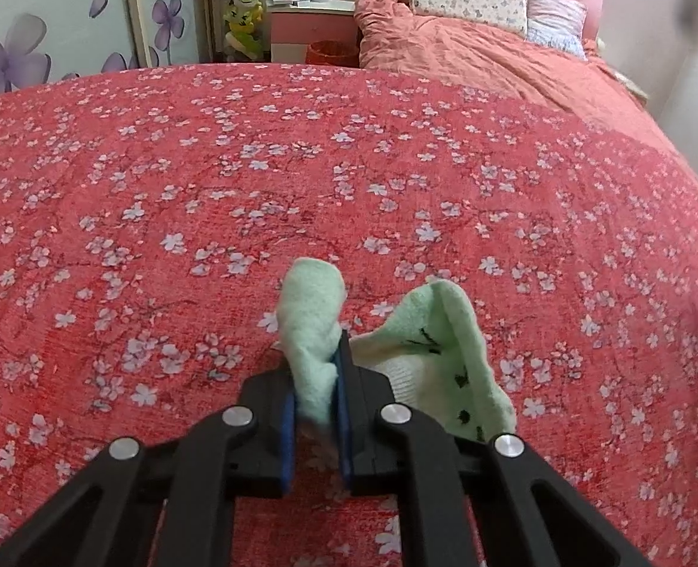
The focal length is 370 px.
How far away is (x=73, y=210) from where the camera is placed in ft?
0.501

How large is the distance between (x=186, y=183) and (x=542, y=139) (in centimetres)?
25.9

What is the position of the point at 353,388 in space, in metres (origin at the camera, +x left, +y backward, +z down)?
(-0.001, -0.084, 0.024)

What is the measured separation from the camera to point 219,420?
71mm

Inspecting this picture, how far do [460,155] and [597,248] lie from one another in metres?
0.104

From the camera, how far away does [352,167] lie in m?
0.193

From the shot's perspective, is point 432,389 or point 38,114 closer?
point 432,389

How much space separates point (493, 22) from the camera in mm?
1359

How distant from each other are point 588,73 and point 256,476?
195.6 centimetres

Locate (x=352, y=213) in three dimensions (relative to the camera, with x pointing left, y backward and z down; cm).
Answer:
(-0.2, -17.2, -3.3)

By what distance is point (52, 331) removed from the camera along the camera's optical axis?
115mm

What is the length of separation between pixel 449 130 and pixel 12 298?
27.7 cm

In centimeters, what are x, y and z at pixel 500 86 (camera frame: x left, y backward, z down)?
(-46.8, -92.3, -57.6)

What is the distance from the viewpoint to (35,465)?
8.3 centimetres

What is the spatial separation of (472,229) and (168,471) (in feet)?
0.536

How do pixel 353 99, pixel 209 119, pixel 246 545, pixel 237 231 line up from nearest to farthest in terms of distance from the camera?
pixel 246 545 < pixel 237 231 < pixel 209 119 < pixel 353 99

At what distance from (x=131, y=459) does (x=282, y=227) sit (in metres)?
0.122

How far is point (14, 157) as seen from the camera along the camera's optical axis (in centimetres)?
17.5

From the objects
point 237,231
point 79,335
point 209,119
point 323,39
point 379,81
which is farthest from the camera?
point 323,39

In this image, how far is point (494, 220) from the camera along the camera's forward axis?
18.3 centimetres

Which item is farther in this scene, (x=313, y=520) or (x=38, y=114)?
(x=38, y=114)

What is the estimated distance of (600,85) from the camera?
120.8cm

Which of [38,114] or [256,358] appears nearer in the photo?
[256,358]
